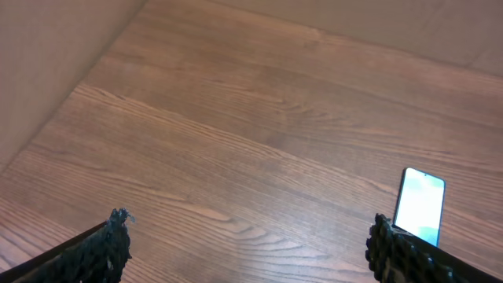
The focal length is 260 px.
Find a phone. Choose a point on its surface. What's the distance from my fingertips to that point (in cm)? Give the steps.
Where the fingertips would meet: at (249, 232), depth ≈ 9.5 cm
Phone: at (420, 203), depth ≈ 47.7 cm
Forward = object depth − fingertip depth = 47.7 − 9.5 = 38.2 cm
Right of the fingertips ≈ 31.7 cm
Down from the fingertips ≈ 8.3 cm
Distance = √(forward² + right² + down²) = √(38.2² + 31.7² + 8.3²) = 50.3 cm
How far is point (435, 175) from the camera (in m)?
0.503
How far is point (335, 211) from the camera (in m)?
0.475
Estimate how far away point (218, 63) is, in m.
0.631
